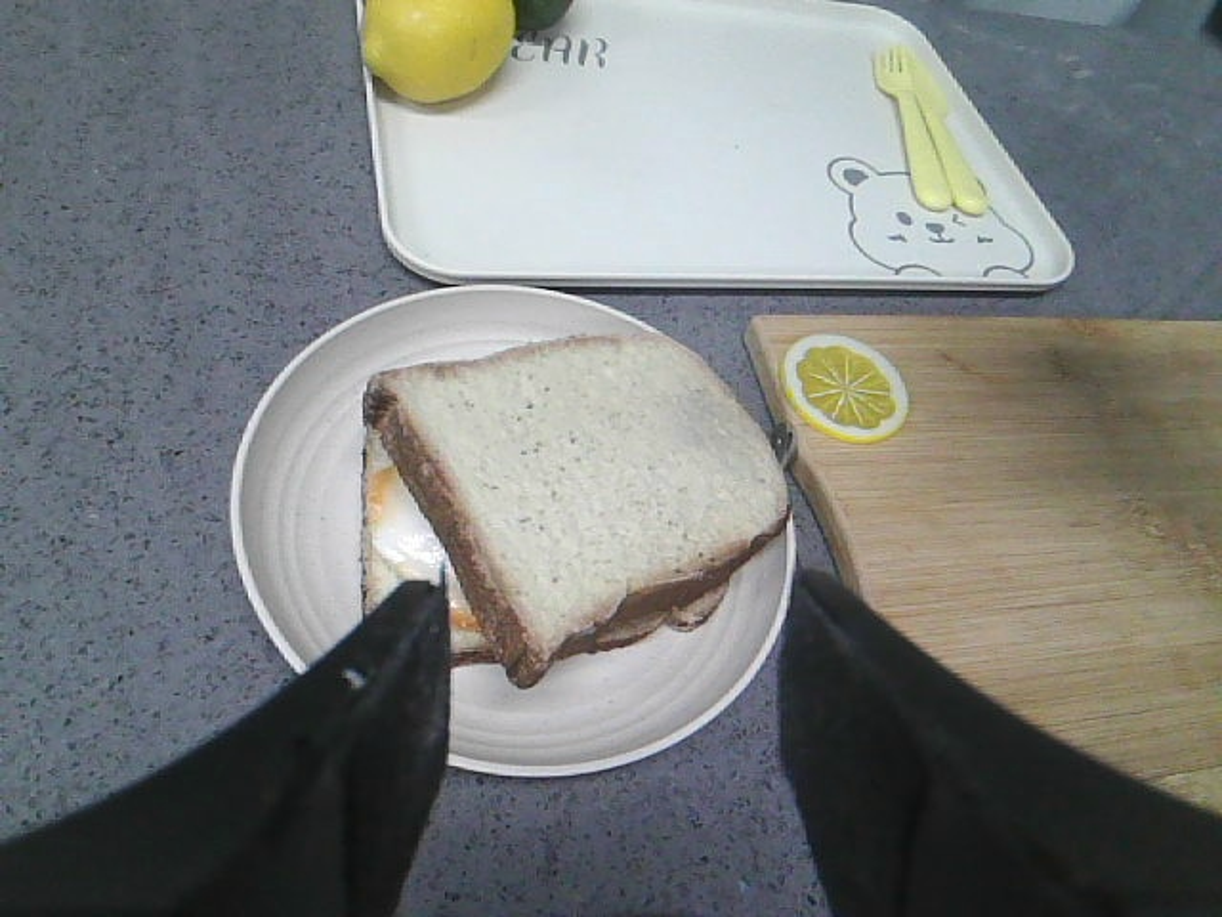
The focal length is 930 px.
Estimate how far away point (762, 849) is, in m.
0.304
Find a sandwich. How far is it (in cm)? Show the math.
Location: (592, 478)
Endpoints: (363, 546), (779, 469)
Size in pixels = sqrt((779 - 363)**2 + (546 - 469)**2) = 423 px
Physical size ~ 15.4 cm
Distance = focal length * physical size / size in pixels = 930 * 15.4 / 423 = 33.9 cm
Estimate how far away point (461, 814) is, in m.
0.289
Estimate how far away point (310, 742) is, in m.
0.079
